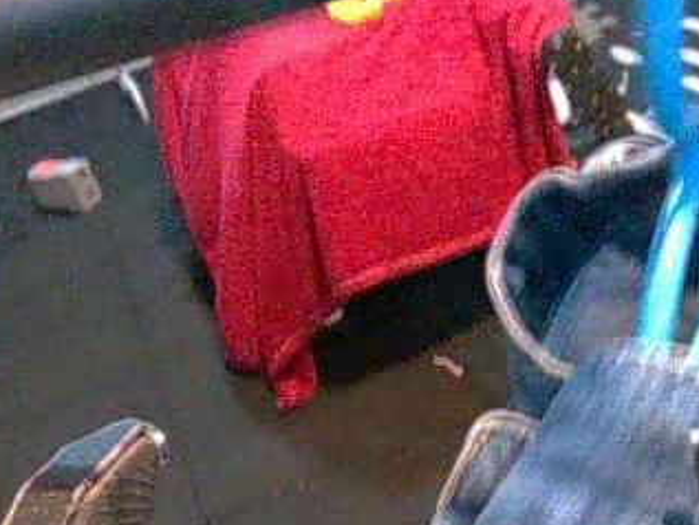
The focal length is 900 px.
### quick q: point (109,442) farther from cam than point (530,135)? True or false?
false

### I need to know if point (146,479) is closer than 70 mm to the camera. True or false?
false

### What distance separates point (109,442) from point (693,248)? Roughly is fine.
100 mm

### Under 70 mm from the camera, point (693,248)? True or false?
false

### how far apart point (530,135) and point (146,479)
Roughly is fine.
1186 mm

